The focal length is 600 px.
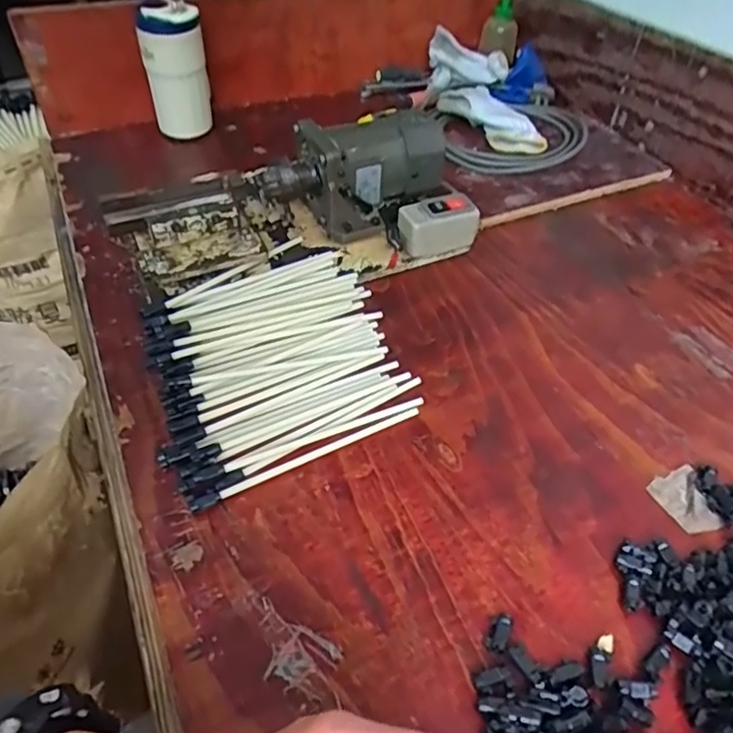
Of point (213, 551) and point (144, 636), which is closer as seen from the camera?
point (144, 636)

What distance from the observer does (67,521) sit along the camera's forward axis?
53.3 cm

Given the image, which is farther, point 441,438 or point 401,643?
point 441,438

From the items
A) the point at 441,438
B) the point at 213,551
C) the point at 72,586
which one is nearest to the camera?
the point at 213,551

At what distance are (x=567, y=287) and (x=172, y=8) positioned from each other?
1.746 ft

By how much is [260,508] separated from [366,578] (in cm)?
9.6

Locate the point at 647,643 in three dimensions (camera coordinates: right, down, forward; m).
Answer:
(0.181, 0.179, 0.389)

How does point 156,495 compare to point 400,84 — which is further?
point 400,84

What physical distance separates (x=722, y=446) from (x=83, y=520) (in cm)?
56.8

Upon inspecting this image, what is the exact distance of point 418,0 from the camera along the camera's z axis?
2.998ft

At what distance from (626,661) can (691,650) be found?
1.62 inches

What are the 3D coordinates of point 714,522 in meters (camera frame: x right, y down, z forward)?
(0.261, 0.117, 0.452)

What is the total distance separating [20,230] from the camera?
870mm

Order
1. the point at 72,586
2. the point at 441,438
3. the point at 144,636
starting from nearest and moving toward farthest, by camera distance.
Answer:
the point at 144,636 < the point at 441,438 < the point at 72,586

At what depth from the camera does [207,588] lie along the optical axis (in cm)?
40.7

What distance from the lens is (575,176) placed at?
77.8cm

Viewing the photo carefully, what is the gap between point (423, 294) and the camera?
2.090 feet

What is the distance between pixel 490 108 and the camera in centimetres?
84.0

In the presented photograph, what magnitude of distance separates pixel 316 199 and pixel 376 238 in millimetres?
86

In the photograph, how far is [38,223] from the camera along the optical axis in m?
0.859

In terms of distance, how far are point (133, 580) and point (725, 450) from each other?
474mm

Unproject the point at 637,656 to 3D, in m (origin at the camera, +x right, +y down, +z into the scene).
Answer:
(0.173, 0.185, 0.384)

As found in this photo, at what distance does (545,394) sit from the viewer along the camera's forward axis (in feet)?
1.760
